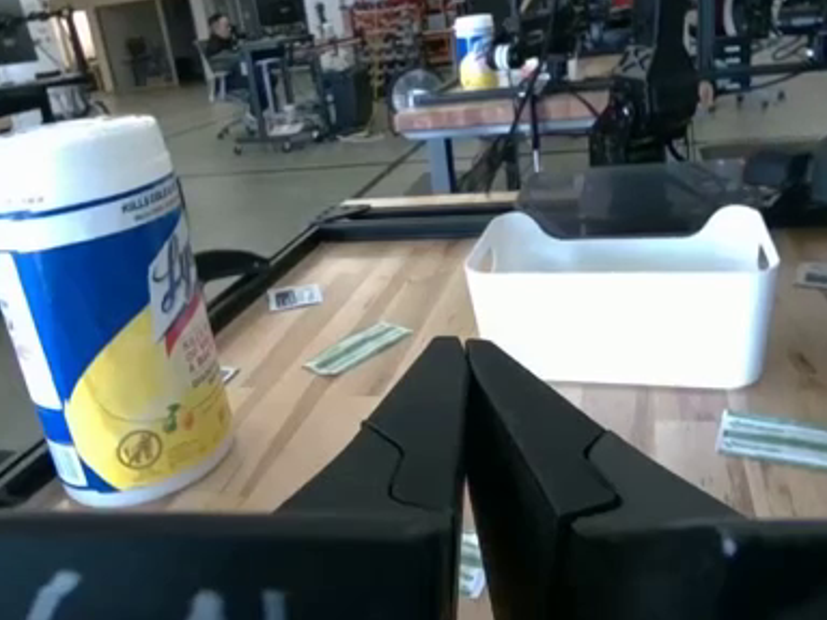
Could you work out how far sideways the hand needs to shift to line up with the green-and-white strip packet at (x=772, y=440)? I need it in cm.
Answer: 18.6 centimetres to the right.
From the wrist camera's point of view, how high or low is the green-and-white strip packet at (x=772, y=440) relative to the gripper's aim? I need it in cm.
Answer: 16.8 centimetres down.
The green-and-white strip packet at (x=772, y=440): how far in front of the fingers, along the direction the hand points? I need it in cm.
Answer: 22.5 centimetres.
